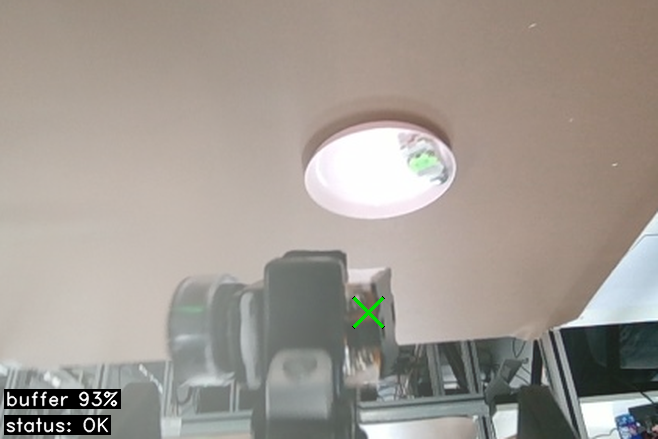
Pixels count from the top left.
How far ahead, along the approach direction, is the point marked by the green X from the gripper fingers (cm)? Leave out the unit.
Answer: 13.0
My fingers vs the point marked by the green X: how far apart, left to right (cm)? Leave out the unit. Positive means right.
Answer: 0.6
